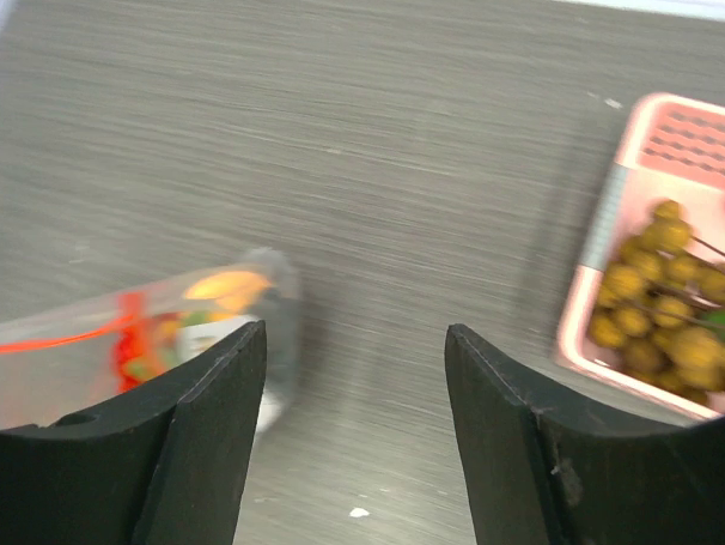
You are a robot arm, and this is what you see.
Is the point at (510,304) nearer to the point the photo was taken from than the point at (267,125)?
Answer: Yes.
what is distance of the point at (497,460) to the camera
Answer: 9 cm.
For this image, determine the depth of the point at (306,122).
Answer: 47 cm.
